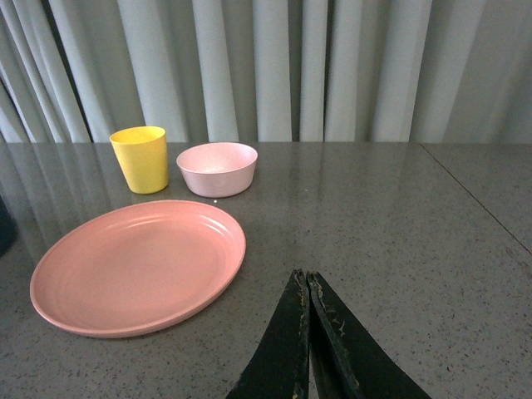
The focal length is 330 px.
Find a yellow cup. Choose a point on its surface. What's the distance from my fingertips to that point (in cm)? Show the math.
Where the fingertips would meet: pixel (292, 277), depth ≈ 10.0 cm
Yellow cup: pixel (139, 147), depth ≈ 44.8 cm
Forward = object depth - fingertip depth = 44.8 - 10.0 = 34.8 cm
Right of the fingertips ≈ -18.0 cm
Down from the fingertips ≈ -9.8 cm
Straight-line distance = sqrt(forward^2 + right^2 + down^2) = sqrt(34.8^2 + (-18.0)^2 + (-9.8)^2) = 40.4 cm
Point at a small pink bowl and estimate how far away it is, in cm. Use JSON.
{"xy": [214, 161], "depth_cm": 56.2}
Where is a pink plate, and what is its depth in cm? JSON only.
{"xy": [143, 266], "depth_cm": 35.0}
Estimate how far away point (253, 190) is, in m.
0.507
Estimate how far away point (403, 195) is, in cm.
48.9
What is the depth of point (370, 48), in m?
0.616
